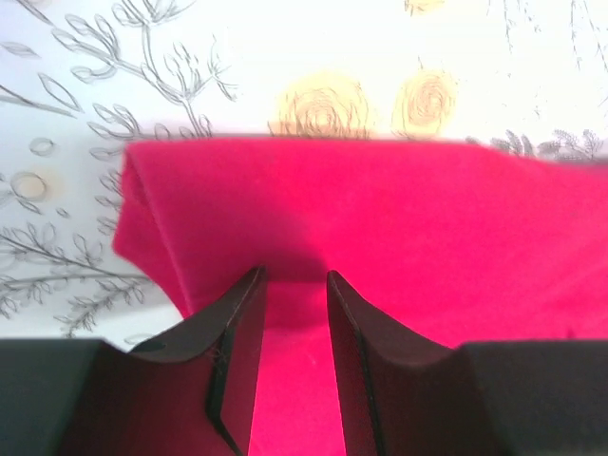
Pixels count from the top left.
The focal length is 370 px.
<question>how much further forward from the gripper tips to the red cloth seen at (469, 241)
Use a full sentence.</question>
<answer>For the fingertips to be even with the red cloth seen at (469, 241), the arm must advance 2.0 cm.</answer>
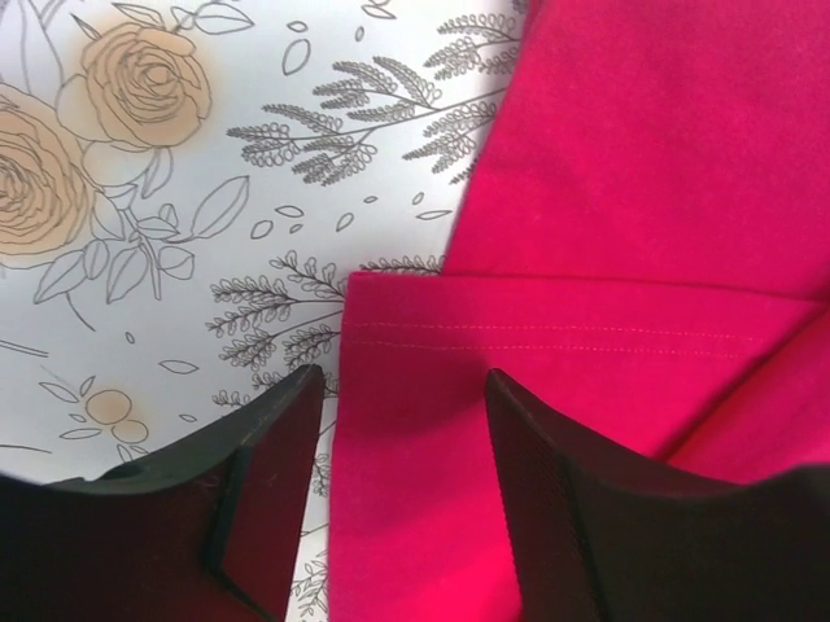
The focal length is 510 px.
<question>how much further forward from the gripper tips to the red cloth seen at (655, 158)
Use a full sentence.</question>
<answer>For the fingertips to be even with the red cloth seen at (655, 158), the arm must advance 3.9 cm.</answer>
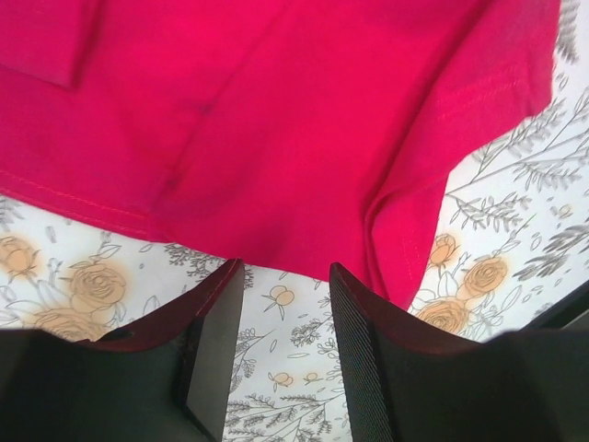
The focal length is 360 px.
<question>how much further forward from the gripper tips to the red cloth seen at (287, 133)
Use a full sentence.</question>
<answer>For the fingertips to be even with the red cloth seen at (287, 133), the arm must advance 5.3 cm.</answer>
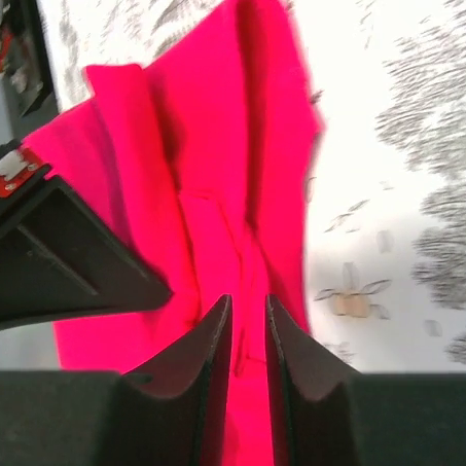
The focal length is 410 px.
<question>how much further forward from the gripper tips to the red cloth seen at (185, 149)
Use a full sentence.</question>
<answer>For the fingertips to be even with the red cloth seen at (185, 149), the arm must advance 8.9 cm.</answer>
